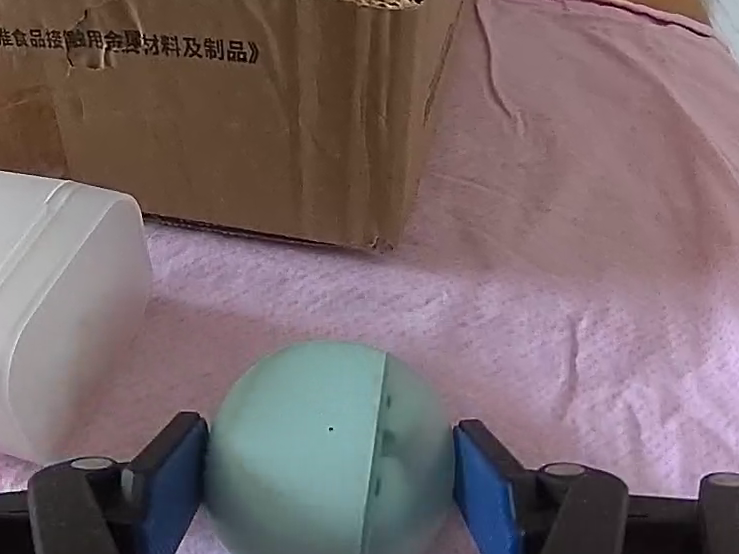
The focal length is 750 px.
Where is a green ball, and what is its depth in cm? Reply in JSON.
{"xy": [326, 467], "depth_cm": 11.4}
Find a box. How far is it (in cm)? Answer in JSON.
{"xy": [196, 97], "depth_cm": 17.9}
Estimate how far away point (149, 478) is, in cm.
10.0
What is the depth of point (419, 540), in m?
0.12
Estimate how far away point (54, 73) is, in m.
0.18
